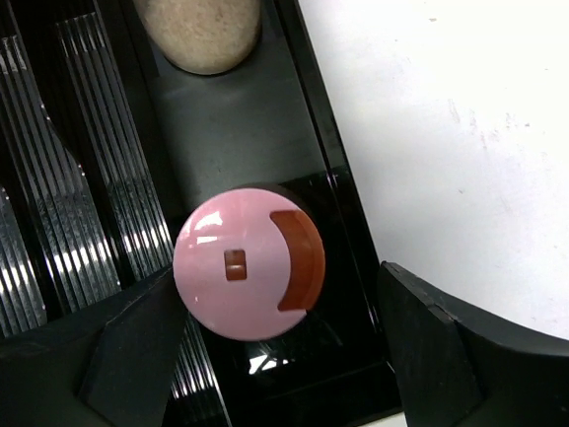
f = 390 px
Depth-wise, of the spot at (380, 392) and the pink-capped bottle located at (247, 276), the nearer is the pink-capped bottle located at (247, 276).
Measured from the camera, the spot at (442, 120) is 9 in away.
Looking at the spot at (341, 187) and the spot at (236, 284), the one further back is the spot at (341, 187).
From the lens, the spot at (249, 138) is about 9 in away.
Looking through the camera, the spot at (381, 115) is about 9 in away.
